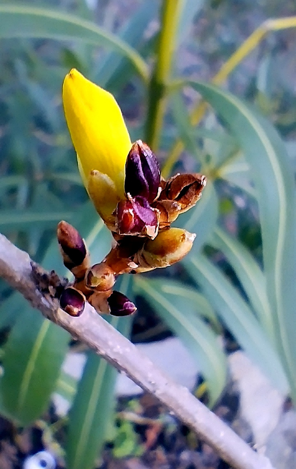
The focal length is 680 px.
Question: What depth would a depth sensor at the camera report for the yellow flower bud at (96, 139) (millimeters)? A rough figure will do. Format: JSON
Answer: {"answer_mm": 75}

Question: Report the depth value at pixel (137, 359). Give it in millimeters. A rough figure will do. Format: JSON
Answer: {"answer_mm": 89}

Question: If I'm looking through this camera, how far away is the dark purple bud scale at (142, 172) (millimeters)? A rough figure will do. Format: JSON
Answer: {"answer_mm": 72}

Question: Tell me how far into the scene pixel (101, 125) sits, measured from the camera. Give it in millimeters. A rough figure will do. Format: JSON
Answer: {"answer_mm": 76}

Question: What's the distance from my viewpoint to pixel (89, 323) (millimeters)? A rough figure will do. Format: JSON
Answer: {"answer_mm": 81}

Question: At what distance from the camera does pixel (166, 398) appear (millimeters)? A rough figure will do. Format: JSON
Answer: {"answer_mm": 95}

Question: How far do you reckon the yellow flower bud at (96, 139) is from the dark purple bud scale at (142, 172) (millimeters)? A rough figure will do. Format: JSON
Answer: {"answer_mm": 7}

